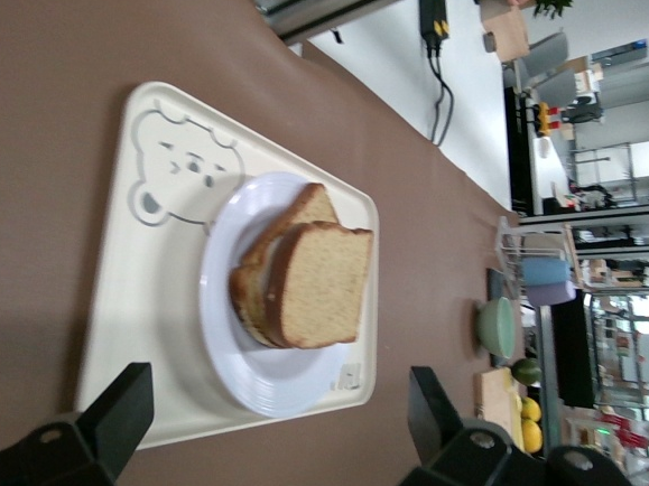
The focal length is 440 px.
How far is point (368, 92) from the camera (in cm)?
66.1
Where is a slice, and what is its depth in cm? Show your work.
Pixel: (320, 265)
Endpoints: (306, 347), (327, 222)
Size in the image = √((327 − 306)² + (347 − 222)²) = 127 px
Actual size ≈ 10.8 cm
Depth = focal length × actual size / size in the image = 440 × 10.8 / 127 = 37.4 cm
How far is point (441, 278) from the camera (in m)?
0.830
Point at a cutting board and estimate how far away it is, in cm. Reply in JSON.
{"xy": [497, 388], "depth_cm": 101.2}
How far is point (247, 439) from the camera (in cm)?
38.9
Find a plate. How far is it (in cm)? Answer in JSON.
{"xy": [277, 383], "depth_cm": 39.9}
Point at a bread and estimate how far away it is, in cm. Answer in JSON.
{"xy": [312, 206], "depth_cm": 41.9}
